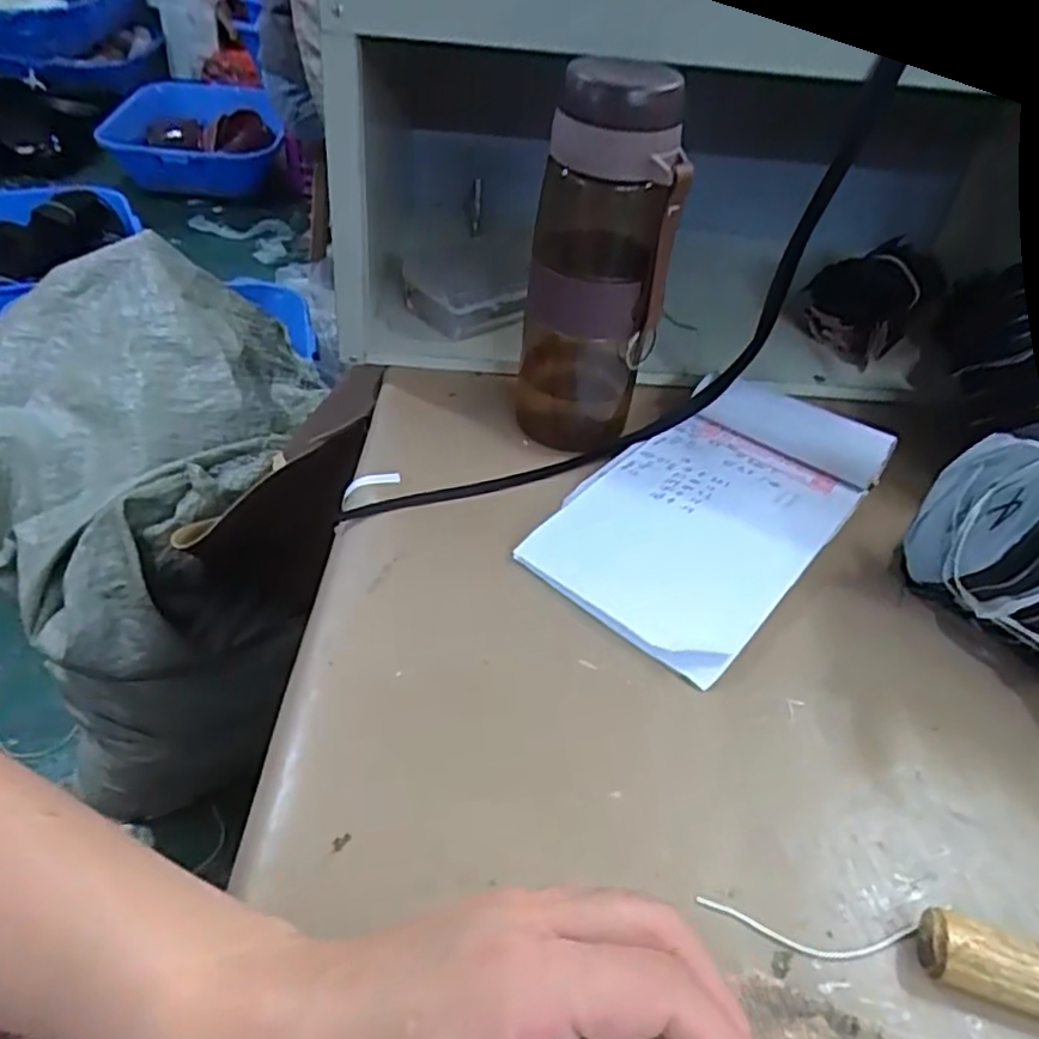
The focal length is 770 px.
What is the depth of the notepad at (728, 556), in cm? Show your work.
Opposite edges: (791, 396), (607, 626)
True span ≈ 17.9 cm
Span in the image = sqrt((791 - 607)^2 + (626 - 396)^2) = 295 px
Distance = focal length * true span / span in the image = 770 * 17.9 / 295 = 46.7 cm
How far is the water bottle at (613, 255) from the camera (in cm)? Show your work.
Opposite edges: (637, 61), (570, 451)
True span ≈ 23.8 cm
Span in the image = sqrt((637 - 570)^2 + (451 - 61)^2) = 396 px
Distance = focal length * true span / span in the image = 770 * 23.8 / 396 = 46.3 cm
